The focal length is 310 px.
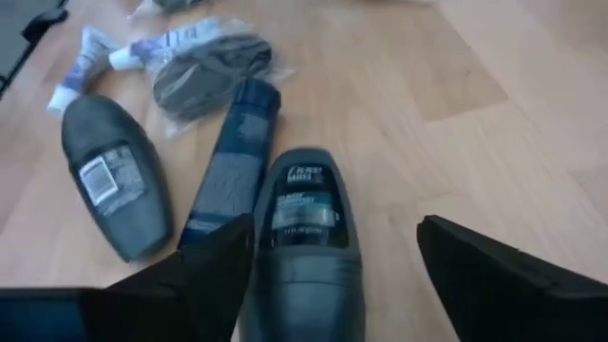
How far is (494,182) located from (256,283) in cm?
12.8

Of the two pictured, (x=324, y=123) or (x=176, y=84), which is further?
(x=176, y=84)

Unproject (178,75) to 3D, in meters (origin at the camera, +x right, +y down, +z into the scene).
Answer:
(-0.100, -0.077, 0.241)

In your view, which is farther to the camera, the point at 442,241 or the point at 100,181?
the point at 100,181

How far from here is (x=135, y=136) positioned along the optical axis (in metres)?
0.184

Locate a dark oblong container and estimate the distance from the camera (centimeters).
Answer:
[309,237], 11.4 centimeters

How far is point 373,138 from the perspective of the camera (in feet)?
0.620

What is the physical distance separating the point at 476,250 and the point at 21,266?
25.6 centimetres

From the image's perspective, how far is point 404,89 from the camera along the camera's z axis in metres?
0.204

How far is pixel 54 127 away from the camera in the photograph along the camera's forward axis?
0.267m

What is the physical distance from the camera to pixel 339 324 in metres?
0.103

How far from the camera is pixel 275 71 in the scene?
24.2cm

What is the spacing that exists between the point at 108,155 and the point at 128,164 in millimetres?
12

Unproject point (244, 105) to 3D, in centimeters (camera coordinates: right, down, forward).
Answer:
(-3.5, -3.9, 17.8)

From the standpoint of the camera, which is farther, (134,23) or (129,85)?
(134,23)

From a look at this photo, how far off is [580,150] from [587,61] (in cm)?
6.8

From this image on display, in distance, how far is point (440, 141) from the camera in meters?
0.178

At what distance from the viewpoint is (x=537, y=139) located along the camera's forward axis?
165 millimetres
